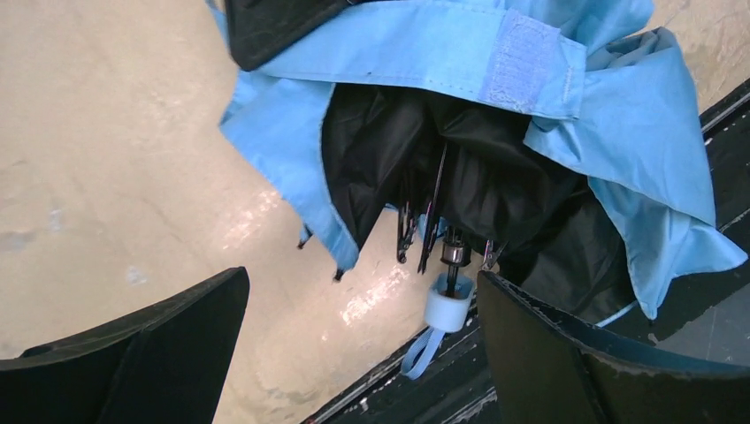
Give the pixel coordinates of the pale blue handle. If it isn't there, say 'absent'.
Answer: [448, 306]
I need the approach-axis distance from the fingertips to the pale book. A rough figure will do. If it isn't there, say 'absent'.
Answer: absent
